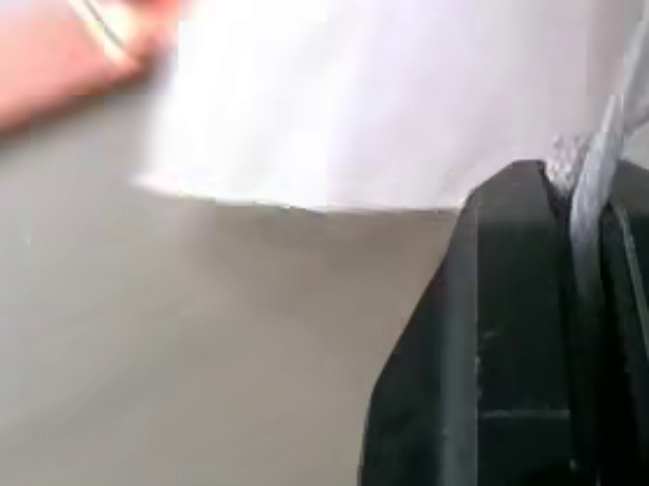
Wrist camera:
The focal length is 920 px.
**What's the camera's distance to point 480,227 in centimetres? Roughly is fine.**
Looks like 8 cm.

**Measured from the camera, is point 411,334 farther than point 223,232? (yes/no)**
No

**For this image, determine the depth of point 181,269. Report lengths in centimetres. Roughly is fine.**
The depth is 27 cm.

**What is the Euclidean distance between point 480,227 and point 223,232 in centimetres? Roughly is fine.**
Just about 20 cm.

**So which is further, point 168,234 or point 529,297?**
Point 168,234 is further.

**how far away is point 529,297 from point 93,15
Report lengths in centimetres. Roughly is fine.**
Straight line: 36 cm.

